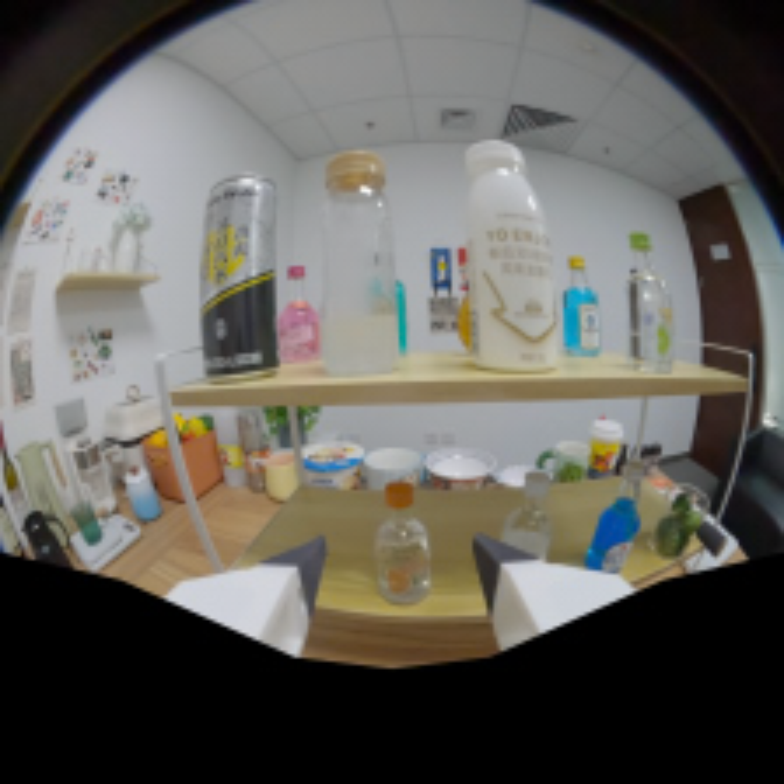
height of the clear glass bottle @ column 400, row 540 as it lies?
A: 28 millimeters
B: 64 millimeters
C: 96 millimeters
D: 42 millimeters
C
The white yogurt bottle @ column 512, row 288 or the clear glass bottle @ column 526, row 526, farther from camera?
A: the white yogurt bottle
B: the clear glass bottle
B
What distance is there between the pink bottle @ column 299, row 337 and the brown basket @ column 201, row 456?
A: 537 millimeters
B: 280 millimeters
A
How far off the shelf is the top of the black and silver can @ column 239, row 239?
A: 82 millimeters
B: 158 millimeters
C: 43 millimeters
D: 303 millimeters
D
